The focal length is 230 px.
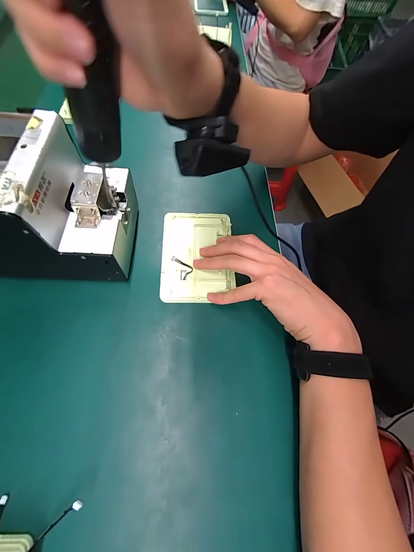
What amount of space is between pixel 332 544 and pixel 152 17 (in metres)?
0.346

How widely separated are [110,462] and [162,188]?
0.352 meters

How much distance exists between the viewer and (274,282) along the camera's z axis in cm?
24.2

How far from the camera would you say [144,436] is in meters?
0.242

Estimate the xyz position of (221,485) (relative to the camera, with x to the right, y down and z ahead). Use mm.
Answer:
(13, 203, 241)

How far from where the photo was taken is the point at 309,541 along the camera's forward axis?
0.650ft

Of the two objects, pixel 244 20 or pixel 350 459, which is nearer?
pixel 350 459

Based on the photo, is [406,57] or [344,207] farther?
[344,207]

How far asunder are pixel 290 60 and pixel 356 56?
4.923 feet

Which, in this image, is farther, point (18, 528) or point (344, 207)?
point (344, 207)

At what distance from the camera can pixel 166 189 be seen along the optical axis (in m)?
0.360

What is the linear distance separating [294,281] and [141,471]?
0.244m

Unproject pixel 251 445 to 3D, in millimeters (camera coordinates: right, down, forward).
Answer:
(45, 174, 253)

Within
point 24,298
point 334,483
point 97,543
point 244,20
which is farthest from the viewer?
point 244,20

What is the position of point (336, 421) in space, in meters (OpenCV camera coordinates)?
(0.109, 0.121, 0.208)

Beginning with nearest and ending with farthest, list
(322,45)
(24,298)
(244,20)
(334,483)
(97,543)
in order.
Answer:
(334,483) → (97,543) → (24,298) → (322,45) → (244,20)

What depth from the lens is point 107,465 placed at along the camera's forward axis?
0.232 metres

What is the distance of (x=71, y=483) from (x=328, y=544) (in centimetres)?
21.8

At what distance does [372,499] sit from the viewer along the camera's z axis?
18.6 centimetres

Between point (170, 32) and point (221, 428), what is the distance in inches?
12.66

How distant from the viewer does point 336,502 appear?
7.49 inches

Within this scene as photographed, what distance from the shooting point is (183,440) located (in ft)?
0.807

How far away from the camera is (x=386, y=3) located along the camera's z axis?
1.307 meters
